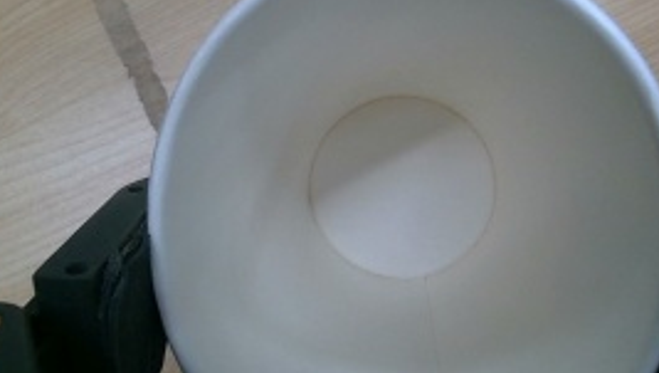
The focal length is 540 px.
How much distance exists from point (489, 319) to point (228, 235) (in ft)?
0.173

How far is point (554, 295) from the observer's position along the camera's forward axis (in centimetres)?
9.5

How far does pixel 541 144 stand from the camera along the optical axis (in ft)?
0.340

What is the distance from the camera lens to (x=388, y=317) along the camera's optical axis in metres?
0.115

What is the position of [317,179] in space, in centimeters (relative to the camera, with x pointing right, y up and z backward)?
(-0.3, 0.2, -14.5)

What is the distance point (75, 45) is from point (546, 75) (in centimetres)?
14.4

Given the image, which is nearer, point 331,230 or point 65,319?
point 65,319

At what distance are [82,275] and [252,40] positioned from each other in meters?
0.042

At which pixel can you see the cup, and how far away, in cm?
[423, 235], 14.1 cm

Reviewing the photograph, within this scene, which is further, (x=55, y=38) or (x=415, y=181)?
(x=55, y=38)

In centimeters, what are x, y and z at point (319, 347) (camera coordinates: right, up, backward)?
(-0.2, -3.0, -9.9)

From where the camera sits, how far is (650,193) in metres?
0.080

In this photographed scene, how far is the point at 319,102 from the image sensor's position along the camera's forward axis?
0.121 m

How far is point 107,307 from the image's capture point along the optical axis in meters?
0.069

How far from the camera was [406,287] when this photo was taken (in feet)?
0.427

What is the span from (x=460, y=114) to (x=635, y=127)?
5.7cm

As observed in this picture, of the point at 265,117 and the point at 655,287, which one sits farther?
the point at 265,117

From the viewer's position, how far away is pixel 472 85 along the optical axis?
11.4cm
